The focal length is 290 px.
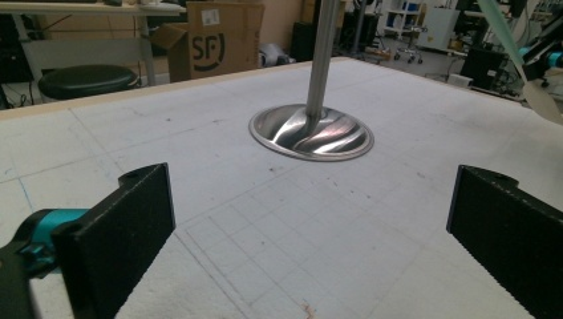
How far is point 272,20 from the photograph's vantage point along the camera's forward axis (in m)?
2.828

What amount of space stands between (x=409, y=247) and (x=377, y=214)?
0.037 m

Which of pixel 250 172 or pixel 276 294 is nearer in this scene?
pixel 276 294

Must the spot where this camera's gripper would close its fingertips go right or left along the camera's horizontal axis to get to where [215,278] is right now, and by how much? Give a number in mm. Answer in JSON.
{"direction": "left", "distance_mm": 49}

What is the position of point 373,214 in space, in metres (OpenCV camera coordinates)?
(0.077, 0.046, 0.235)

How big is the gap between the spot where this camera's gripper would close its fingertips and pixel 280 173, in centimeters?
16.1

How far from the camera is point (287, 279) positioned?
0.173 metres

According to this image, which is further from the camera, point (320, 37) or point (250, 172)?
point (320, 37)

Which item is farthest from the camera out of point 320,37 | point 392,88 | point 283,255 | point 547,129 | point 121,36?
point 121,36

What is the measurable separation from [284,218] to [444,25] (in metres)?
4.247

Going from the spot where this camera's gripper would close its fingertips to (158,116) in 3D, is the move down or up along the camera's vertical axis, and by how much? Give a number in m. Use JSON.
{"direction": "up", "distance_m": 0.059}

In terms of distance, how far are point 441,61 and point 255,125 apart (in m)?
3.966

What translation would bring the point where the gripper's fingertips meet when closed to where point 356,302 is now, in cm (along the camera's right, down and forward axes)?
(3.3, 7.6, 5.2)

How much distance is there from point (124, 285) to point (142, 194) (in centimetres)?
2.3

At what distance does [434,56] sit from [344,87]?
393.5 centimetres

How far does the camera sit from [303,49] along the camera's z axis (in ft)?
9.755

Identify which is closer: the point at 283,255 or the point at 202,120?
the point at 283,255

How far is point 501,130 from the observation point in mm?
434

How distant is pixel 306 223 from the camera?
21.8 cm

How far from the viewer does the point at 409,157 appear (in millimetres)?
337

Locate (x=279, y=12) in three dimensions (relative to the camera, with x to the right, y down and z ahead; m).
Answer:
(-0.006, -1.449, 2.838)

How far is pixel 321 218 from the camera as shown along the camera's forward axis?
226mm

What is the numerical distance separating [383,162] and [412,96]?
291 millimetres

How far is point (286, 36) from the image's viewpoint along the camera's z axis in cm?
300.1

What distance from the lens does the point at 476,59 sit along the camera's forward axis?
2.573 metres

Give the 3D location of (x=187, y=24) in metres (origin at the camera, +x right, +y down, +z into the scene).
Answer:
(-0.462, -0.673, 1.434)

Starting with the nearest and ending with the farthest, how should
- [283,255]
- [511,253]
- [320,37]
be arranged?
[511,253]
[283,255]
[320,37]
